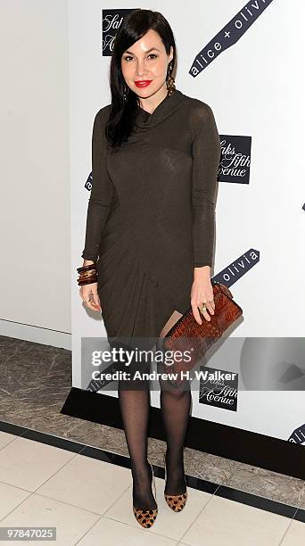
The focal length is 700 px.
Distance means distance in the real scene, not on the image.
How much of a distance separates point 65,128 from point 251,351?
1.55 m

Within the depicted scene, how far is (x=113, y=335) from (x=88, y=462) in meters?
0.70

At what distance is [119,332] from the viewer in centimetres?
237

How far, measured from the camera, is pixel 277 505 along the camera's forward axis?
8.42 feet

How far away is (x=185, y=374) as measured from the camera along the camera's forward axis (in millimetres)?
2352

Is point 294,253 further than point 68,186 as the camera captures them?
No

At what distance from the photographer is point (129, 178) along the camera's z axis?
222 centimetres

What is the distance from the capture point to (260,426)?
2850 millimetres

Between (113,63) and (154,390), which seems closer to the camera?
(113,63)

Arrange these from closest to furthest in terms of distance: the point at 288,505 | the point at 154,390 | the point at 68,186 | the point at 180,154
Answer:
the point at 180,154, the point at 288,505, the point at 154,390, the point at 68,186

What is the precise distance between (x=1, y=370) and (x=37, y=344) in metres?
0.36

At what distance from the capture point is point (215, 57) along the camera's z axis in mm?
2535

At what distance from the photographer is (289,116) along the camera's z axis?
2.47 m

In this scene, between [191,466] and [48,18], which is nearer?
[191,466]

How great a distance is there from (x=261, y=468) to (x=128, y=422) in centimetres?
70

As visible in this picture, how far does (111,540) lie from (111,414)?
0.79 m

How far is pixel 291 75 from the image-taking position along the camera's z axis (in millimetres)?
2432

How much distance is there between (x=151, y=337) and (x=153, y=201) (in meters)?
0.47

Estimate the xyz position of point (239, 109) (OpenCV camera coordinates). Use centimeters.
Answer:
(32, -60, 254)

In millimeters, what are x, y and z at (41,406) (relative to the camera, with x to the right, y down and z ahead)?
(-520, 624, 3266)

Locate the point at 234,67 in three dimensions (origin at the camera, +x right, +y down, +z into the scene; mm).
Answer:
(298, -742, 2518)

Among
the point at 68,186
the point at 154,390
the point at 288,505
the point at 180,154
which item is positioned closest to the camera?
the point at 180,154

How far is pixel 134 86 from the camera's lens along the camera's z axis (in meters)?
2.17
